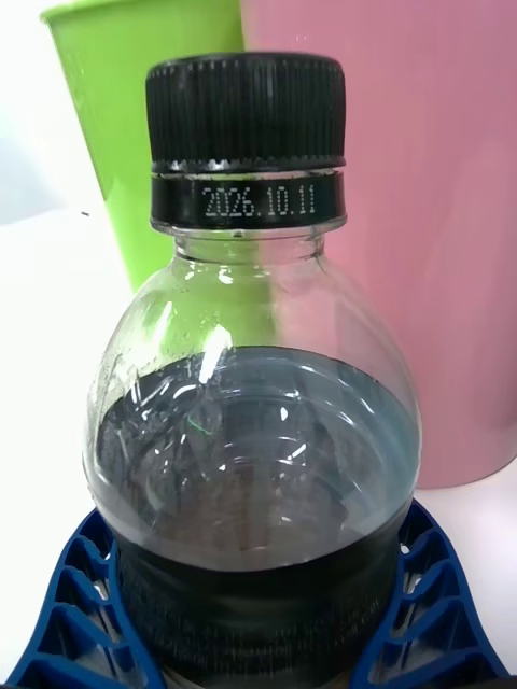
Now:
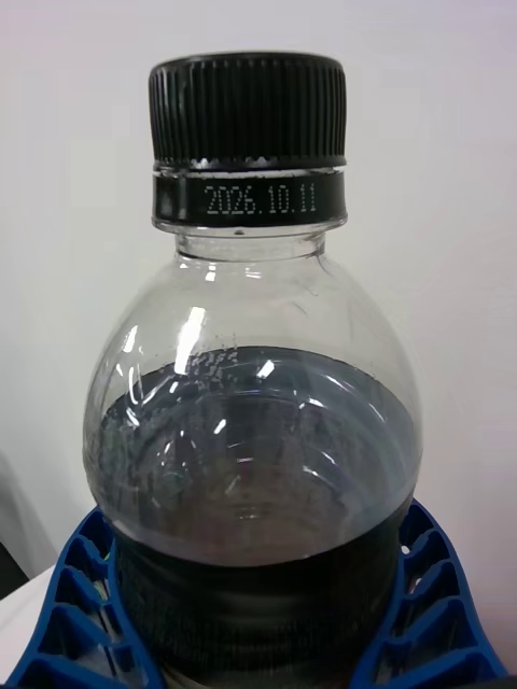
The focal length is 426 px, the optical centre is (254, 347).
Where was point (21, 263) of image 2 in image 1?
out of view
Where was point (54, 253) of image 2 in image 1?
out of view
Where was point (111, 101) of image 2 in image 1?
out of view
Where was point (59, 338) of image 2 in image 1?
out of view
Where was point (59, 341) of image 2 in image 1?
out of view
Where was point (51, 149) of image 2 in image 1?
out of view
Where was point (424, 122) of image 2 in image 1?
out of view
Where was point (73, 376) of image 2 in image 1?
out of view
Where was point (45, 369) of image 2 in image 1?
out of view
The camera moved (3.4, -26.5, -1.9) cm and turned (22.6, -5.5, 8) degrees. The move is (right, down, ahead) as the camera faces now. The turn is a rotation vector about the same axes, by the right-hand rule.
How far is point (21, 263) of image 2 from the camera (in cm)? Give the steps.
Same point in image 1: out of view, so can't triangulate
Estimated depth ≈ 57.1 cm
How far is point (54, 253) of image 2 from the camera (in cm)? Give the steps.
Same point in image 1: out of view, so can't triangulate
Estimated depth ≈ 49.5 cm
